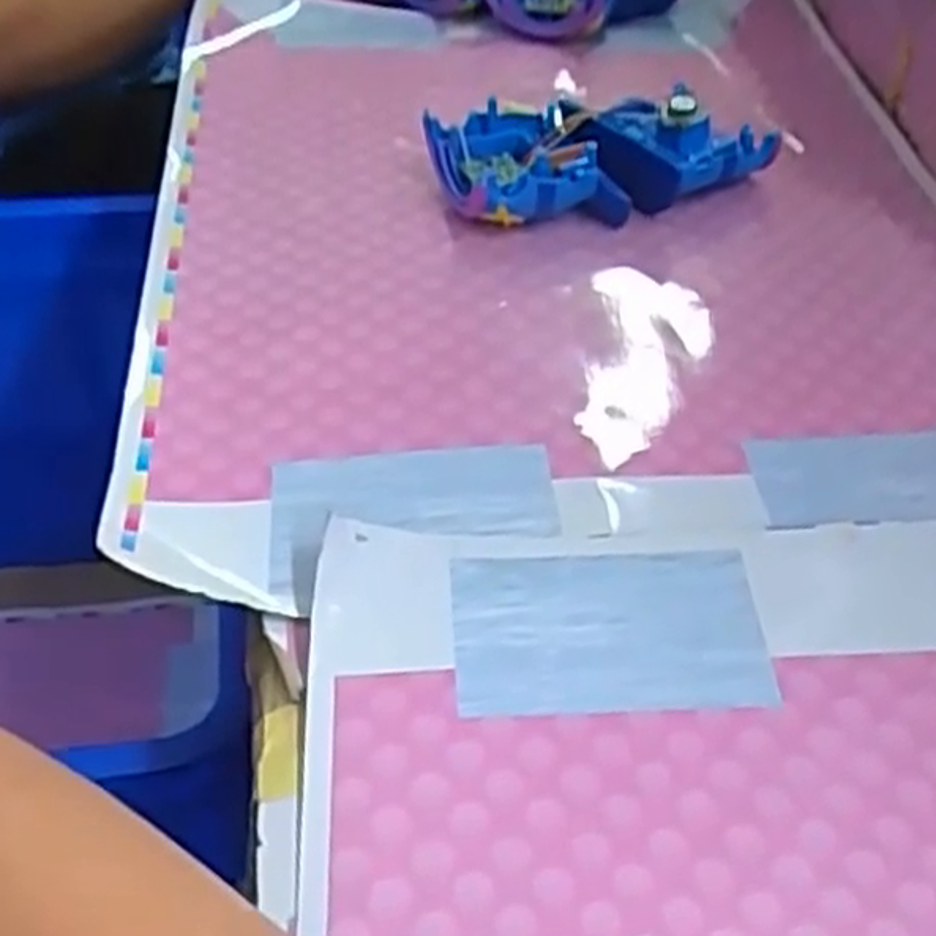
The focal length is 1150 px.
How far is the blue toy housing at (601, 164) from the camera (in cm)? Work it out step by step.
Opposite edges: (433, 169), (780, 148)
True size: about 18.4 cm
Size in the image = sqrt((780 - 433)^2 + (169 - 148)^2) = 348 px
Depth = focal length * true size / size in the image = 1150 * 18.4 / 348 = 60.8 cm
